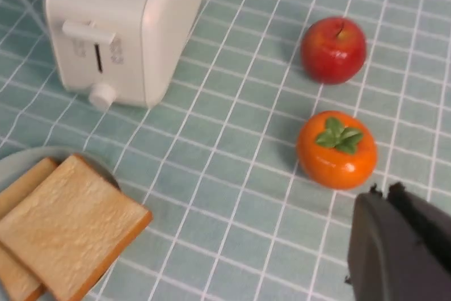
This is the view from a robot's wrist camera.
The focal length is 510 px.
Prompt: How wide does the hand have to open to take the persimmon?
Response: About 0.084 m

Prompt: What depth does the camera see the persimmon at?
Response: About 0.540 m

